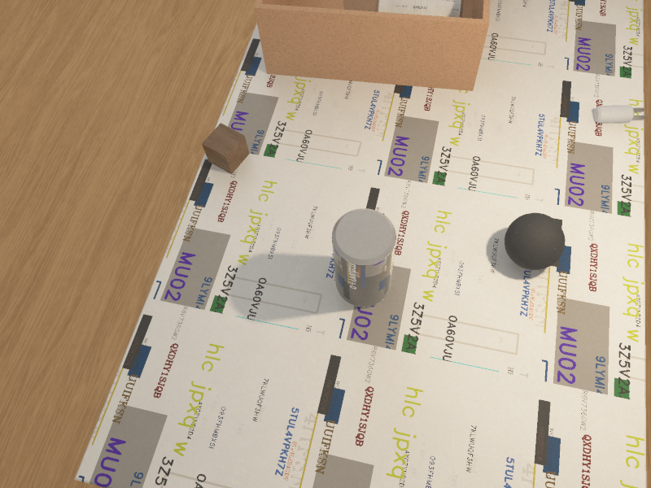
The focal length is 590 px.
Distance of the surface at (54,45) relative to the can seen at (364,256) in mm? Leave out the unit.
1714
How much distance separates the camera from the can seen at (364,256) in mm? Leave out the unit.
595
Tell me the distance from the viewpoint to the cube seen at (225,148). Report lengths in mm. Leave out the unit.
769
